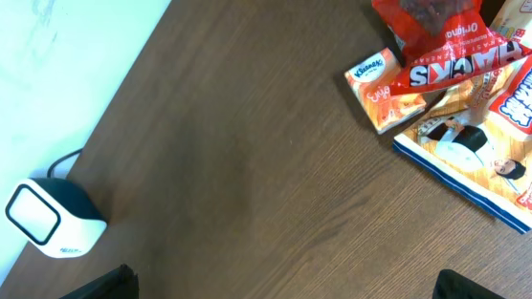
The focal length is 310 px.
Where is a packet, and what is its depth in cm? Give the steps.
Location: (387, 109)
Edge pixels: (366, 60), (403, 120)
Apparent span = √((403 - 366)² + (120 - 60)²) = 70 px
True span ≈ 7.4 cm
Distance = focal length × true span / apparent span = 310 × 7.4 / 70 = 32.8 cm
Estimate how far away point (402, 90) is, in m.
0.28
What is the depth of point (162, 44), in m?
0.48
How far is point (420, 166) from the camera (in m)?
0.33
